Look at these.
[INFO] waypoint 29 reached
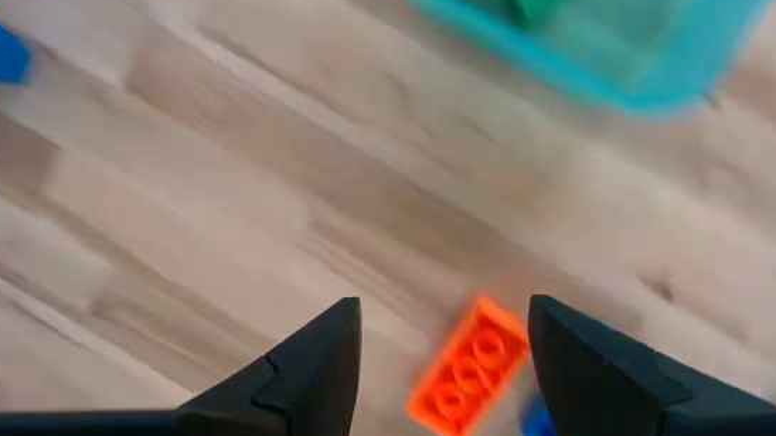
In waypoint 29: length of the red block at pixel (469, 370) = 6.8 cm.
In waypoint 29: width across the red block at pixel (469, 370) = 3.4 cm.
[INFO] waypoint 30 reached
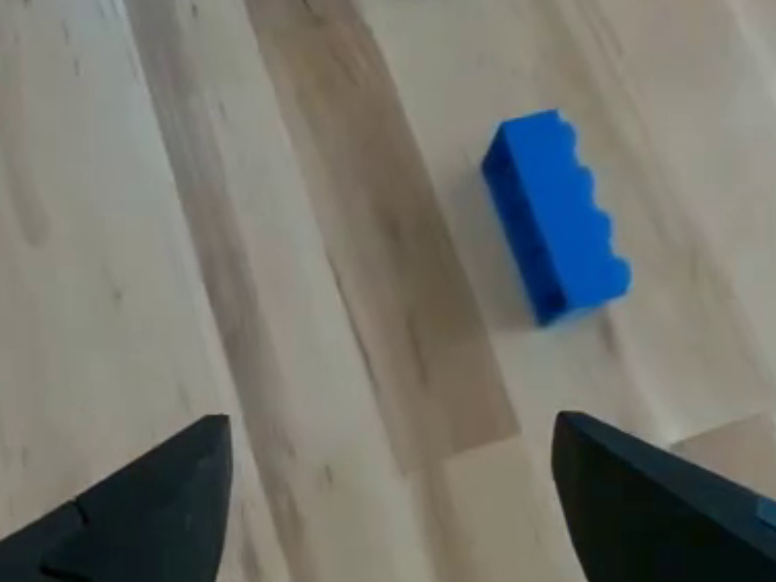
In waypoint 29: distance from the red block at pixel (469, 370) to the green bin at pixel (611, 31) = 16.8 cm.
